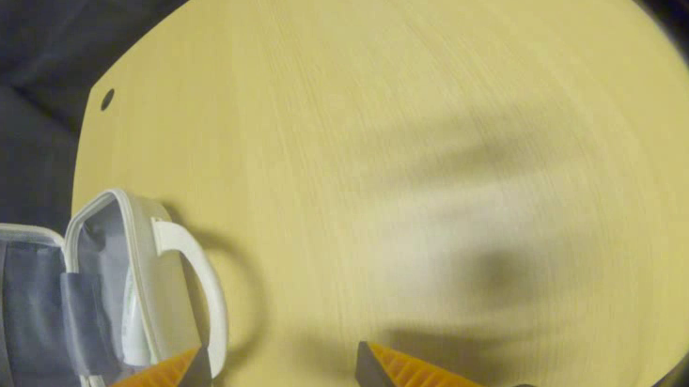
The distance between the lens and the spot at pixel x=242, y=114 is 27.3cm.
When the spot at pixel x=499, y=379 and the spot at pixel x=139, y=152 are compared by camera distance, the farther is the spot at pixel x=139, y=152.
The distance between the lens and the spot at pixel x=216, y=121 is 28.5cm.
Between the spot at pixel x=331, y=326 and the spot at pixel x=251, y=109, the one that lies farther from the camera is the spot at pixel x=251, y=109.
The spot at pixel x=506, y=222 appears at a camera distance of 17.2cm.
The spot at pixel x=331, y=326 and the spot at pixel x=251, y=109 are 22.9cm apart.
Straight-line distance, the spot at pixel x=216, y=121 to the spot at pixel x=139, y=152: 15.2cm.
